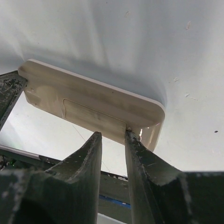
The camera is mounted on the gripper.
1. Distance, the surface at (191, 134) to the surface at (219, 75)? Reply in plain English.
I get 52 mm.
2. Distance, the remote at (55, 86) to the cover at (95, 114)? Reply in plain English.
I get 41 mm.
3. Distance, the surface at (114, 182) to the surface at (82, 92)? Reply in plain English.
I get 144 mm.
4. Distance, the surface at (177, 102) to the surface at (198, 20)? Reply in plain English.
I get 55 mm.
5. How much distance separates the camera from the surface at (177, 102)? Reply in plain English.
The surface at (177, 102) sits about 139 mm away.
